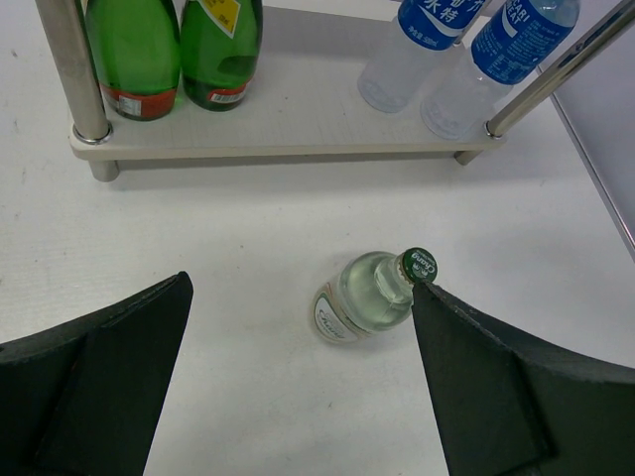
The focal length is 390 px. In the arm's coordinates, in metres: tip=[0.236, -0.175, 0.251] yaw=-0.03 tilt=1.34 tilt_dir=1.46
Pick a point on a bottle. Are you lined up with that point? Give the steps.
Bottle: pixel (367, 298)
Going straight down, the gripper lands at: (219, 365)
Error right in the picture ≈ 0.090 m
Error up in the picture ≈ 0.039 m
Picture right, in the arm's axes = (cos(yaw), sin(yaw)) = (cos(-0.03), sin(-0.03)) = (1.000, -0.030)
Picture up, in the arm's axes = (-sin(yaw), cos(yaw)) = (0.030, 1.000)
Move = error right × picture right + error up × picture up = 0.090 × (1.000, -0.030) + 0.039 × (0.030, 1.000) = (0.091, 0.036) m
Target = tip + move = (0.236, -0.175) + (0.091, 0.036) = (0.327, -0.139) m
Length of the move = √(0.091² + 0.036²) = 0.098 m
Lined up (within 0.02 m)? 0.098 ≥ 0.02, so no
